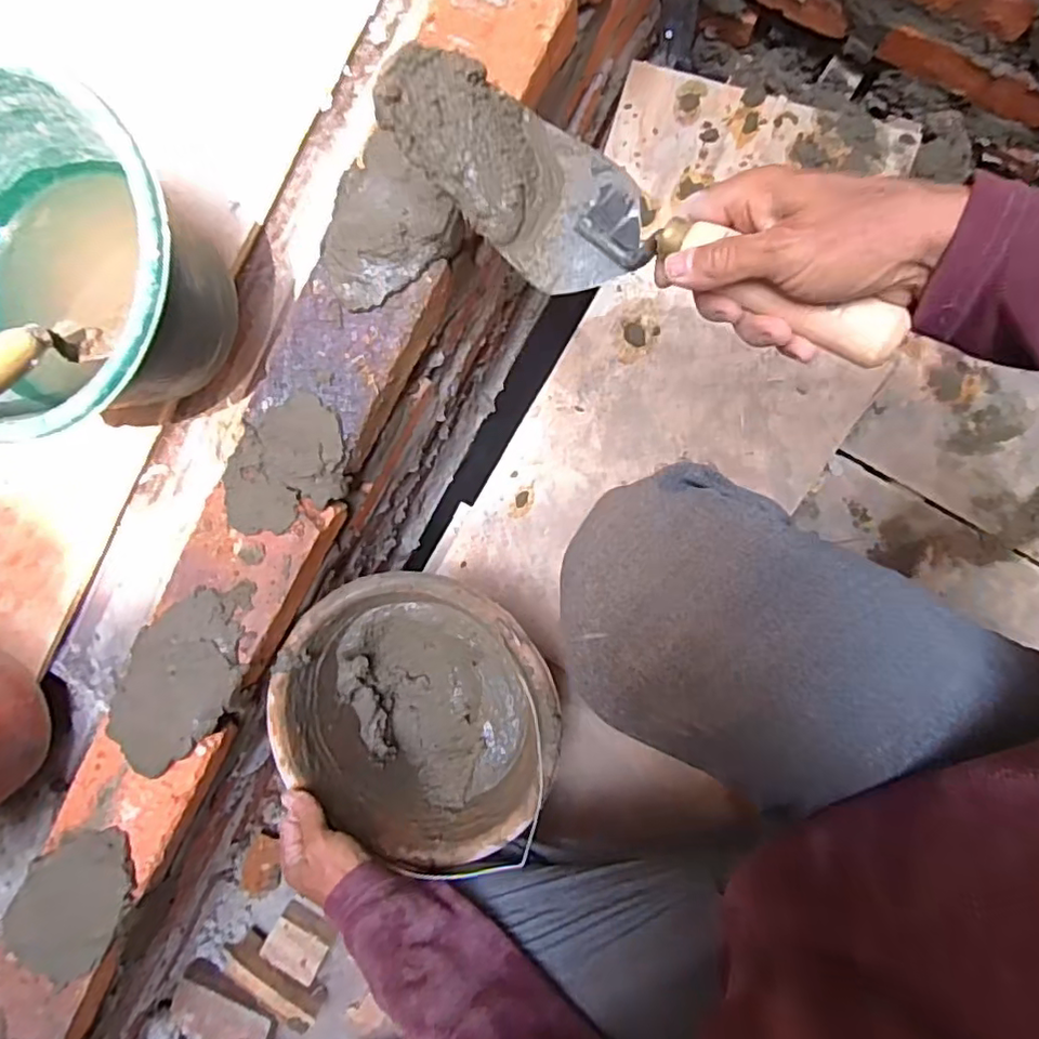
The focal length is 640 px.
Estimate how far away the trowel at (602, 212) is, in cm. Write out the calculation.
Edge pixels: (377, 77), (875, 366)
Actual size ≈ 32.0 cm
Size in pixels = √((875 − 377)² + (366 − 77)²) = 576 px
Depth = focal length × actual size ÷ size in pixels = 640 × 32.0 ÷ 576 = 35.6 cm
